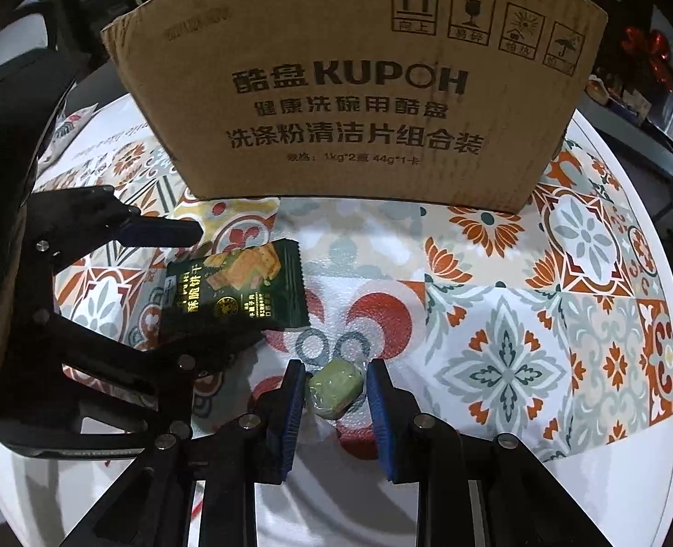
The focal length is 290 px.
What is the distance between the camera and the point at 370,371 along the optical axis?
10.9 centimetres

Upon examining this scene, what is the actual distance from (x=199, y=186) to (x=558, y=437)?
10.57 inches

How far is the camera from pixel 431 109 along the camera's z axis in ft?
0.36

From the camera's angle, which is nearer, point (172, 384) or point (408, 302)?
point (172, 384)

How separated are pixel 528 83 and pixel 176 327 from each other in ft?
0.69

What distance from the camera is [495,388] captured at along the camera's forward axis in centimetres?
11.7

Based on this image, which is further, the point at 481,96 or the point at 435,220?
the point at 435,220

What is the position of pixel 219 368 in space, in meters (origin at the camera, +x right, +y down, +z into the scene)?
(-0.052, 0.042, 0.114)

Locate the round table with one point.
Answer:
[609, 481]

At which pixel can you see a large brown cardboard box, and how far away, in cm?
[359, 97], 11.0 cm

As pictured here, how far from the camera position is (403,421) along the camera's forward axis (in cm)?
7.5

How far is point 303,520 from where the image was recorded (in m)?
0.10

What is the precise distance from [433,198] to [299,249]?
8.8 centimetres

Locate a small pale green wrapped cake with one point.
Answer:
(336, 386)

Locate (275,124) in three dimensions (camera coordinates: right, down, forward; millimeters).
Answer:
(-30, -75, 127)

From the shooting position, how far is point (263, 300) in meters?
0.14

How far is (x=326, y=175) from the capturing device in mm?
160

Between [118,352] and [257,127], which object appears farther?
[257,127]

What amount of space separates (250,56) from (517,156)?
0.14 m

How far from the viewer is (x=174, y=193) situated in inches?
8.14
